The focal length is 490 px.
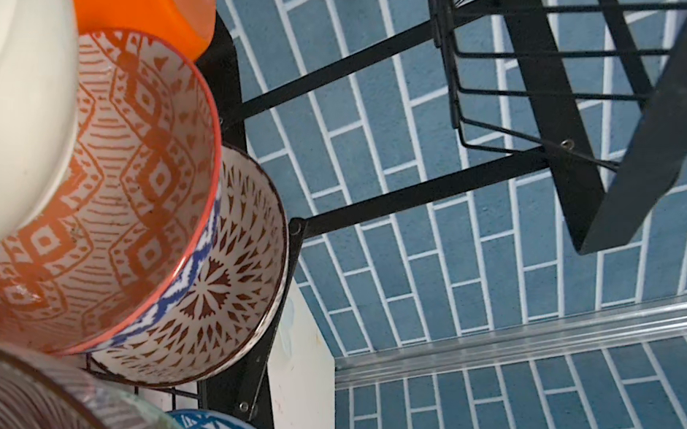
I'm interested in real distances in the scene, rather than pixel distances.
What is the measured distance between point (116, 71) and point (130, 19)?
20 millimetres

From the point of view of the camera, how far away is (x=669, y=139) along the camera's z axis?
17.8 cm

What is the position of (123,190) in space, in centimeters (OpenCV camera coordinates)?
(-9.5, -1.1, 20.6)

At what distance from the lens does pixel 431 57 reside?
20.69 inches

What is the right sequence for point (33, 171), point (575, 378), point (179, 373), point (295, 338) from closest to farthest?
point (33, 171)
point (179, 373)
point (295, 338)
point (575, 378)

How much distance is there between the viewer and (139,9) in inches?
7.65

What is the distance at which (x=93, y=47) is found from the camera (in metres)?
0.183

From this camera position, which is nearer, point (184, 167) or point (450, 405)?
point (184, 167)

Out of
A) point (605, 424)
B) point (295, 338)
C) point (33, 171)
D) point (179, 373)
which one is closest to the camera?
point (33, 171)

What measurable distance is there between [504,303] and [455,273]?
0.087 m

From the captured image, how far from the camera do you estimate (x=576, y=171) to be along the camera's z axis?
0.281 metres

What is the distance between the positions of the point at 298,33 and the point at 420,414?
48.8 centimetres

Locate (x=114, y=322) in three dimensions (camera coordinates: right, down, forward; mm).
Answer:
(-66, 29, 132)

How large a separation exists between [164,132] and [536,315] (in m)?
0.641

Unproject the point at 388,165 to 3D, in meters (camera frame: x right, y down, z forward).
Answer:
(0.042, -0.044, 0.589)

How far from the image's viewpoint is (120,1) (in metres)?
0.189

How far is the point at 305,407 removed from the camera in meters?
0.551

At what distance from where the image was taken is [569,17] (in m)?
0.516

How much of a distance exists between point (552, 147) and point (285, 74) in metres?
0.302

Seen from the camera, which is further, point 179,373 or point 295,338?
point 295,338

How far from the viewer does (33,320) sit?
6.37 inches

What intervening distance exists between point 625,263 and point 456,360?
8.57 inches

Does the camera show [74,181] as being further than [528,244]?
No
